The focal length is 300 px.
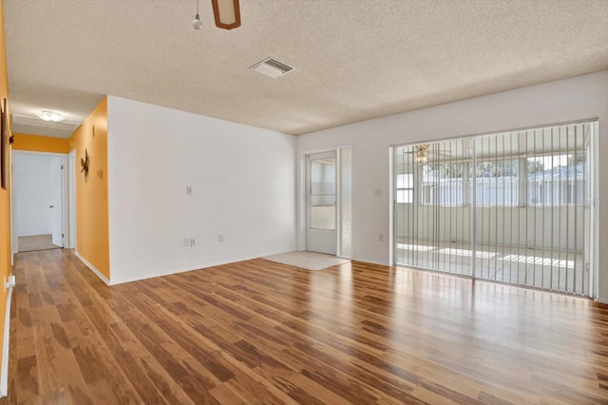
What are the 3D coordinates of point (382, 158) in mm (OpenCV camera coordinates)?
(1395, -786, 5305)

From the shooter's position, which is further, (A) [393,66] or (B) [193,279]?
(B) [193,279]

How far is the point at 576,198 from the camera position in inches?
148

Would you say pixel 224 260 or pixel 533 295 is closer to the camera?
pixel 533 295

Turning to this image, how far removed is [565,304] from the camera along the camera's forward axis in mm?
3309

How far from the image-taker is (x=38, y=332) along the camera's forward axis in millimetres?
2680

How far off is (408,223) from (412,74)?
268 cm

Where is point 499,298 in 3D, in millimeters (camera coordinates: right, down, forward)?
(2304, 1138, 3518)

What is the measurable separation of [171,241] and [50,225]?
7.65m

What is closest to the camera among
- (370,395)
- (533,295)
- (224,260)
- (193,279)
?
(370,395)

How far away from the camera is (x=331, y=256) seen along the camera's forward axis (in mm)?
6137

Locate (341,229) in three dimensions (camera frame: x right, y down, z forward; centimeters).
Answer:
(77, 56, 614)

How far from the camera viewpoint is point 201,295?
3697mm

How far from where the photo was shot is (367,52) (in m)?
2.89

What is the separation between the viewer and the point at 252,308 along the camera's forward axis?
324 centimetres

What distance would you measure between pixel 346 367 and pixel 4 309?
2708mm

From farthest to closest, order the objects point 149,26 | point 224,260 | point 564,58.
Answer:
point 224,260
point 564,58
point 149,26

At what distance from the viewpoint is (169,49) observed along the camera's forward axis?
2834mm

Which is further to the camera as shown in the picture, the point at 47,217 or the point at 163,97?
the point at 47,217

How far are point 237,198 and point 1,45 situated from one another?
3.76 m

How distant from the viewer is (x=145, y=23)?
2.40 metres

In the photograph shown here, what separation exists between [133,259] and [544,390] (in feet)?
15.5

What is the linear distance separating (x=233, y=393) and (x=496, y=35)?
3.44 m
